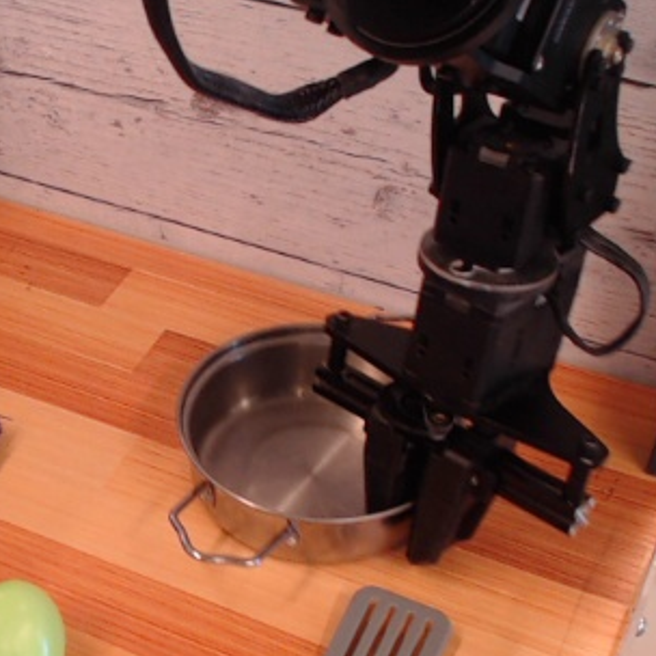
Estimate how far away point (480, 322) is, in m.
0.38
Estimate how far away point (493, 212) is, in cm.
36.8
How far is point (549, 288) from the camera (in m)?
0.39
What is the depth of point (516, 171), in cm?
35.8
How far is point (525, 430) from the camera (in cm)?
39.2
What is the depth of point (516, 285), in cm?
37.1
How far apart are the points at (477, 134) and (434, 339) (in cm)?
6.3
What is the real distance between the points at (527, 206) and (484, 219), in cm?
1.4
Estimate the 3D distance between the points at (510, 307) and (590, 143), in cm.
5.2
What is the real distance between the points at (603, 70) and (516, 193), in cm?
4.0
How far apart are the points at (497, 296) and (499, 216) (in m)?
0.02
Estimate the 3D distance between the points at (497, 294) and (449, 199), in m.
0.03
